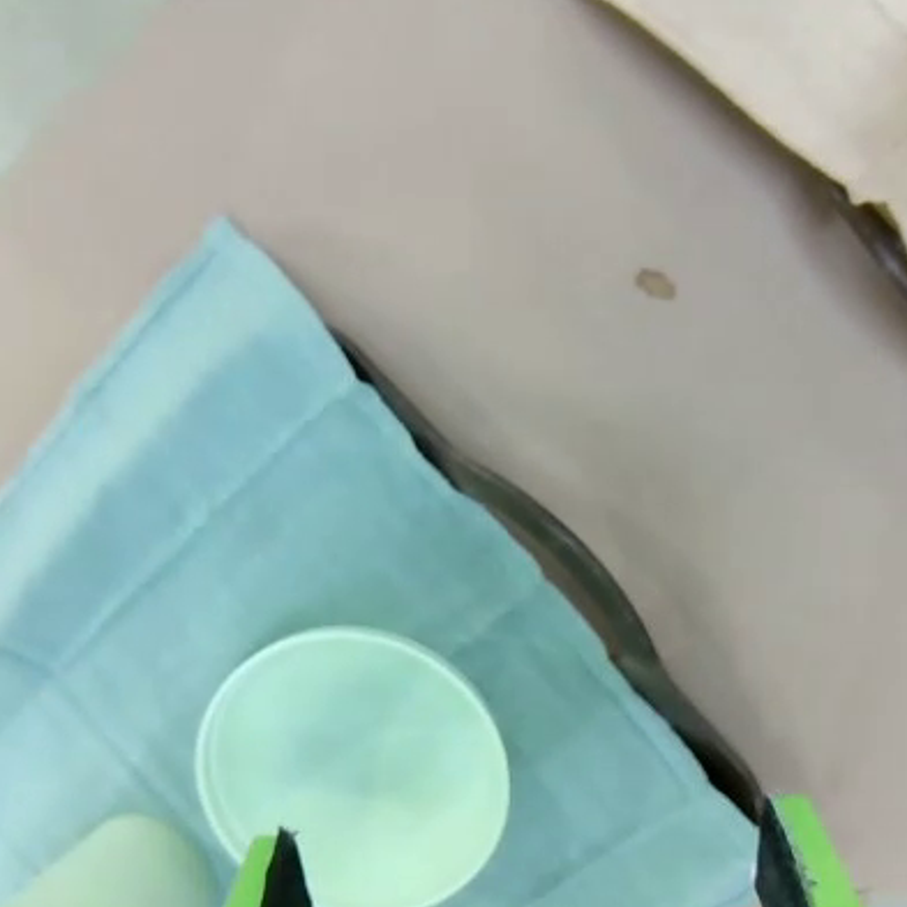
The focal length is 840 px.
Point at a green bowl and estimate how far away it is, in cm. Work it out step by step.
Position in the image: (354, 769)
Edge pixels: (220, 688), (493, 853)
Size in the image = √((493 − 220)² + (853 − 688)²) = 319 px
Real size ≈ 11.4 cm
Distance = focal length × real size / size in the image = 840 × 11.4 / 319 = 30.0 cm
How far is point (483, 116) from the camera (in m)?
0.300
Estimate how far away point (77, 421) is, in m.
0.326
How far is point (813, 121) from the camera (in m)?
0.280
